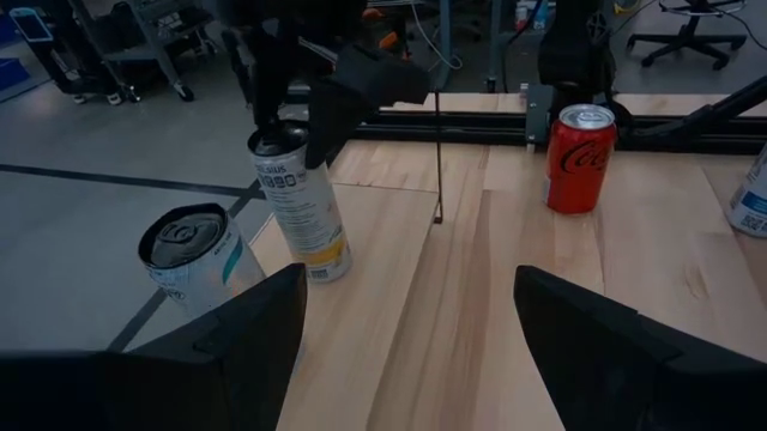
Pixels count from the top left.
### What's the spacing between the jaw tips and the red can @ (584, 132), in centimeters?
37 cm.

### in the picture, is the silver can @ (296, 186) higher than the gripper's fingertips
Yes.

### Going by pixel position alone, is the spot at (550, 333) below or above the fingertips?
Below.

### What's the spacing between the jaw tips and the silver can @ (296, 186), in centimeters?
21 cm.

